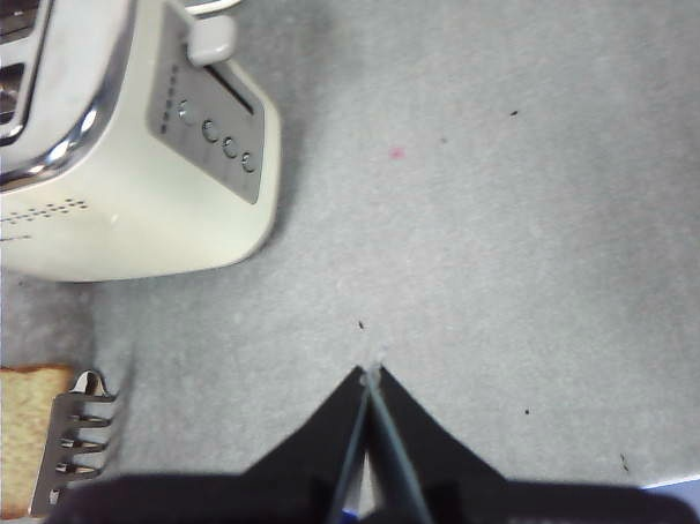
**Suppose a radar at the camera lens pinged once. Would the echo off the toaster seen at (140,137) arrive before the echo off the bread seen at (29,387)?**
yes

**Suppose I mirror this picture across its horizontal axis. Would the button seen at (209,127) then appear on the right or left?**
left

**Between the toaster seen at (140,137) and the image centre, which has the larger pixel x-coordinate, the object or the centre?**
the centre

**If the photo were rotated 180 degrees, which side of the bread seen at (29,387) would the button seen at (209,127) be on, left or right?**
left

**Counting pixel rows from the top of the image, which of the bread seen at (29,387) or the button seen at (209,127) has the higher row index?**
the bread

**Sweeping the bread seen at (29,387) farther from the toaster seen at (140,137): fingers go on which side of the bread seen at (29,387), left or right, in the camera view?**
right

